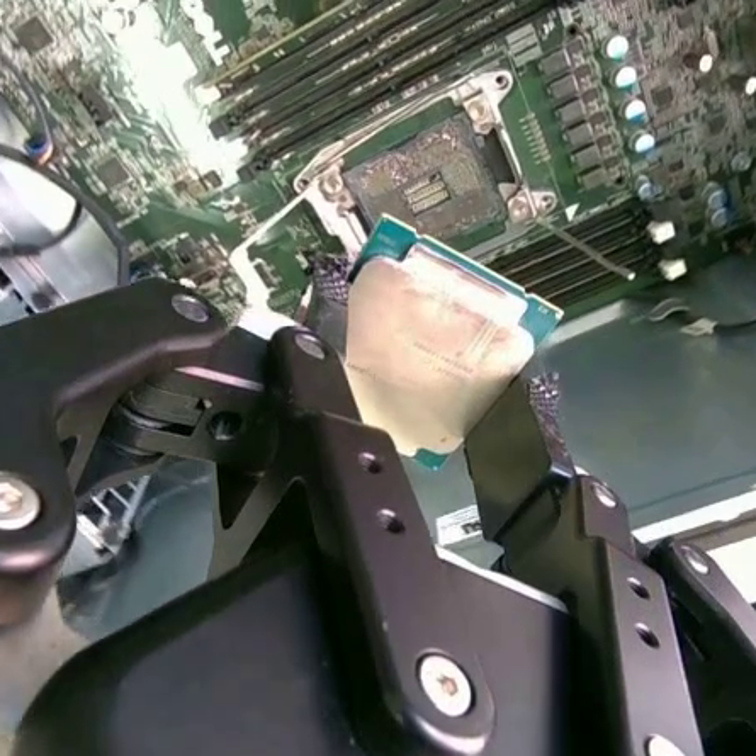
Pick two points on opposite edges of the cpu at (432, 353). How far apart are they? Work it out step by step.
Actual size ≈ 4.0 cm
Edge pixels: (347, 306), (501, 392)
Size in pixels = √((501 − 347)² + (392 − 306)²) = 176 px
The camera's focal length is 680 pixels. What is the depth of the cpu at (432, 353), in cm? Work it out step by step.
Depth = focal length × actual size ÷ size in pixels = 680 × 4.0 ÷ 176 = 15.5 cm
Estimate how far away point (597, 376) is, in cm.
30.2
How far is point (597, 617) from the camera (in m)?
0.086
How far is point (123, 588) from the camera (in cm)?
34.7
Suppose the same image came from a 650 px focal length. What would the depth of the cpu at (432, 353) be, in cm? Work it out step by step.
Depth = focal length × actual size ÷ size in pixels = 650 × 4.0 ÷ 176 = 14.8 cm
